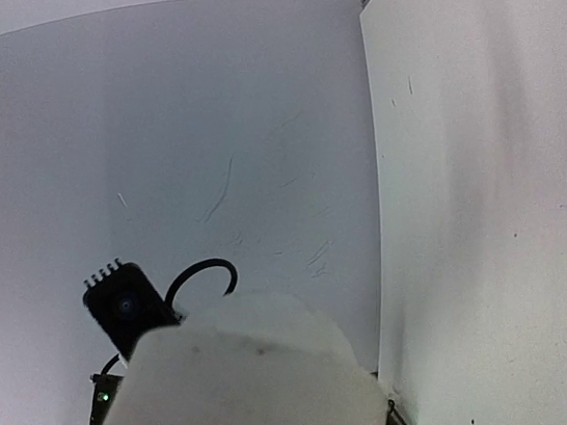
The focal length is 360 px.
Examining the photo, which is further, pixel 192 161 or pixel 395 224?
pixel 192 161

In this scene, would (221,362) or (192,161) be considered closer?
(221,362)

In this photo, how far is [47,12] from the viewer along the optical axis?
20.74 inches

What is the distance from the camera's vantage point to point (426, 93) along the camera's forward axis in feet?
1.35

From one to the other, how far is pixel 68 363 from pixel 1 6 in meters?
0.72

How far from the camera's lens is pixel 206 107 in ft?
1.97

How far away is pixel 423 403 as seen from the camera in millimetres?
446

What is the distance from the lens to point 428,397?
43.2cm

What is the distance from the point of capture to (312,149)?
2.038 ft

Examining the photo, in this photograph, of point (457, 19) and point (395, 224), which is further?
point (395, 224)

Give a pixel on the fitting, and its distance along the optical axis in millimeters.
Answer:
(248, 381), 73 millimeters

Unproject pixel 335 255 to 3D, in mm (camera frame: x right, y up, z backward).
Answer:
(94, -76, -636)

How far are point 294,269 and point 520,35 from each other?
19.83 inches

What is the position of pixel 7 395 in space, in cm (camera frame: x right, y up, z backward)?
(-62.9, -43.5, -58.2)

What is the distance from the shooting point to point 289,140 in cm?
61.7

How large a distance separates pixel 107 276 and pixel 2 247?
0.63m

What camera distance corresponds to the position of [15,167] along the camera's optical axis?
564mm

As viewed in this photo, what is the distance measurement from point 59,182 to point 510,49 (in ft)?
2.31
